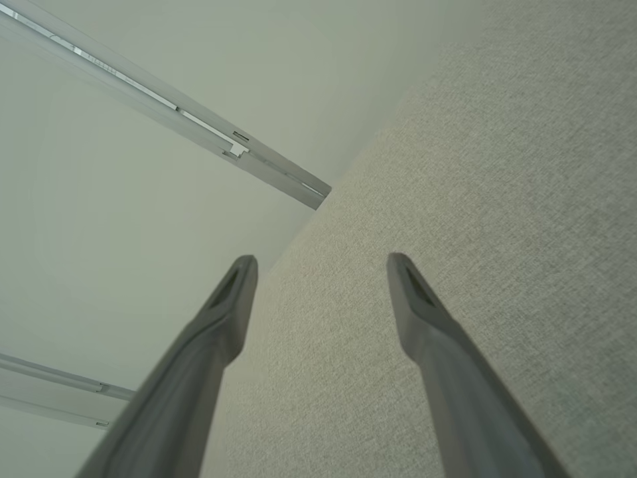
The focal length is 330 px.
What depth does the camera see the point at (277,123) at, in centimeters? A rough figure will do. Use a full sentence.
The camera sees the point at (277,123) at a depth of 70 centimeters.
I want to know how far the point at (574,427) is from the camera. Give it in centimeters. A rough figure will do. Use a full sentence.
Looking through the camera, the point at (574,427) is about 13 centimeters away.
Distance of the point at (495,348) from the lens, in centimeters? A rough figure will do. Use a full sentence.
Relative to the camera, the point at (495,348) sits at a depth of 17 centimeters.
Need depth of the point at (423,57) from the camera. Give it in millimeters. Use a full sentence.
The z-distance from the camera to the point at (423,57) is 651 millimeters.
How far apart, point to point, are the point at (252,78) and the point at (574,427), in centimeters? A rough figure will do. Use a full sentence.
The vector from the point at (252,78) to the point at (574,427) has a length of 69 centimeters.
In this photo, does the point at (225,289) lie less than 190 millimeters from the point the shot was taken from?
yes
